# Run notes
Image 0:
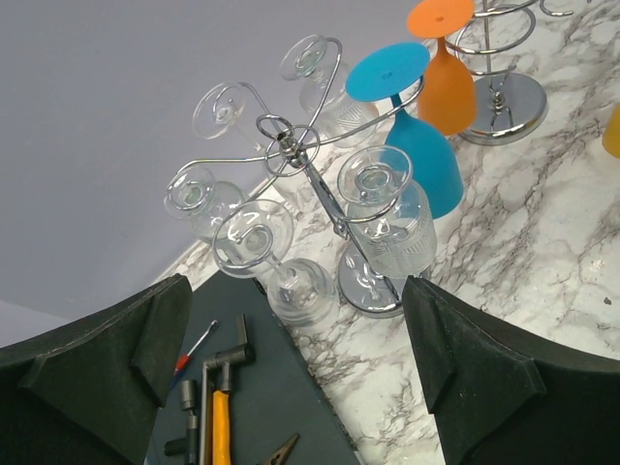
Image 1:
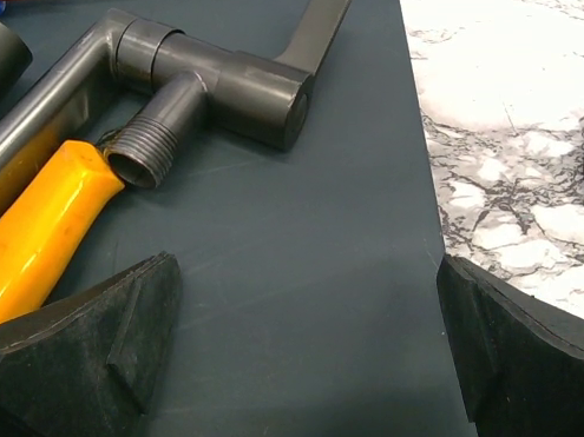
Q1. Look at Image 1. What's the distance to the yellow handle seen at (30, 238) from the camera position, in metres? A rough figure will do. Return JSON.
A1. {"result_m": 0.14}

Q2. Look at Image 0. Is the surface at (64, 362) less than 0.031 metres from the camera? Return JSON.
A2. {"result": false}

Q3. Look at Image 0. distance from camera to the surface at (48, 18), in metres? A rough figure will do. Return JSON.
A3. {"result_m": 0.47}

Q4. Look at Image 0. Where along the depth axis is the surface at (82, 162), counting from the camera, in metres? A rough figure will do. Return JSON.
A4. {"result_m": 0.60}

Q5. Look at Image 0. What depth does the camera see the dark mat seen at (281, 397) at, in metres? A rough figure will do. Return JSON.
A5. {"result_m": 0.54}

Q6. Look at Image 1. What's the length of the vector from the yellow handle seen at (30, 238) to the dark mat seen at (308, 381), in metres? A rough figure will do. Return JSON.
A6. {"result_m": 0.10}

